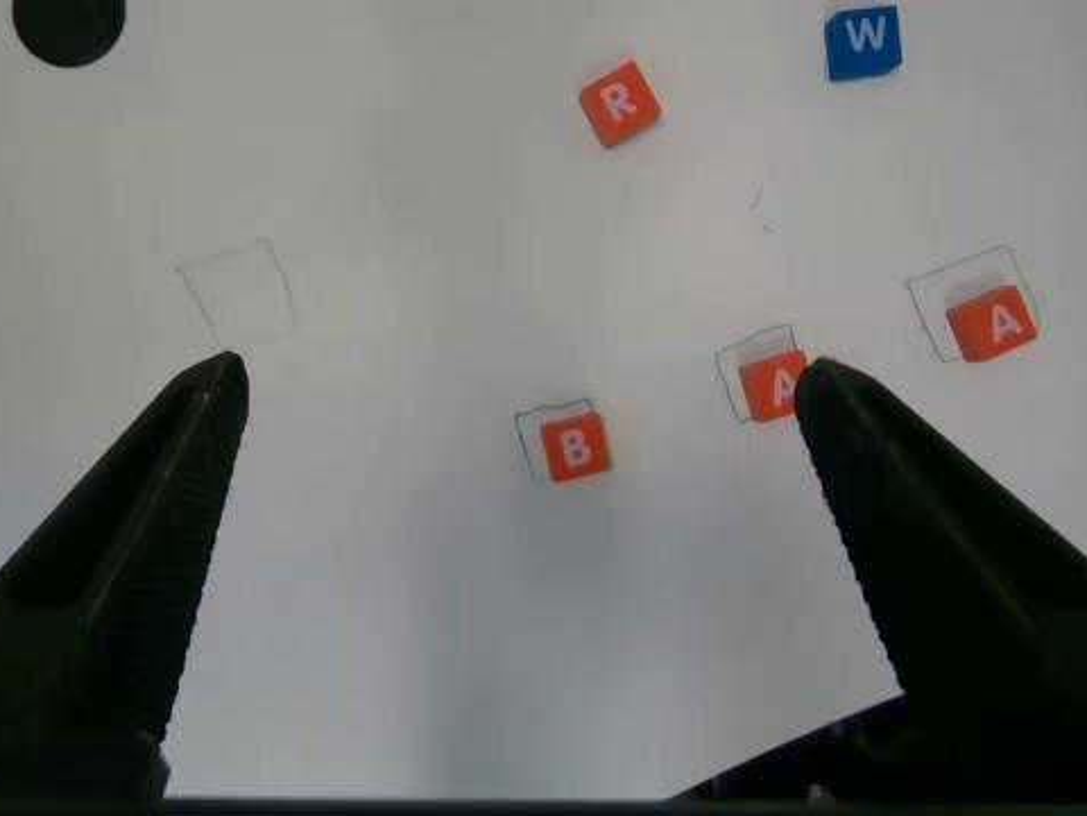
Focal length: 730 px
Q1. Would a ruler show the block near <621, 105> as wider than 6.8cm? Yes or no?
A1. No

